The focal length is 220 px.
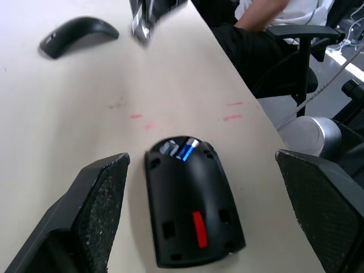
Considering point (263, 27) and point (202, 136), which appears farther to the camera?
point (263, 27)

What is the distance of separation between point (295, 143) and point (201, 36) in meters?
0.26

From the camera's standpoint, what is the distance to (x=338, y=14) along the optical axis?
2.925 ft

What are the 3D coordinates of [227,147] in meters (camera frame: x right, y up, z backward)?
(0.039, -0.010, -0.207)

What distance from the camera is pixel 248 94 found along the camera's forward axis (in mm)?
257

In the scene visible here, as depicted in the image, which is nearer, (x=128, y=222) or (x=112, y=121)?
(x=128, y=222)

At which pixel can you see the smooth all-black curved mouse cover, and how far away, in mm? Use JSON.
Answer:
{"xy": [77, 34], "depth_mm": 322}

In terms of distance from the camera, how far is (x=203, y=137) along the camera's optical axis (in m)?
0.21

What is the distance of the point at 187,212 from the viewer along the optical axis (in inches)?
5.60

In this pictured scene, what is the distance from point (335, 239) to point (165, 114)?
0.19 meters

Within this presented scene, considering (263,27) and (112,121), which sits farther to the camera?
(263,27)

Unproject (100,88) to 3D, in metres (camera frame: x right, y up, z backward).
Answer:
(-0.102, 0.058, -0.266)

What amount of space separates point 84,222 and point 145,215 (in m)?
0.12

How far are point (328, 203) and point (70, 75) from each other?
0.30 m

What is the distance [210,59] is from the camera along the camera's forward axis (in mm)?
304

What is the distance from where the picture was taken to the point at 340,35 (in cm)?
77.1

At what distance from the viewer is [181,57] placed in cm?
30.7

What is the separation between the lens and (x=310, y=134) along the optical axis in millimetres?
396
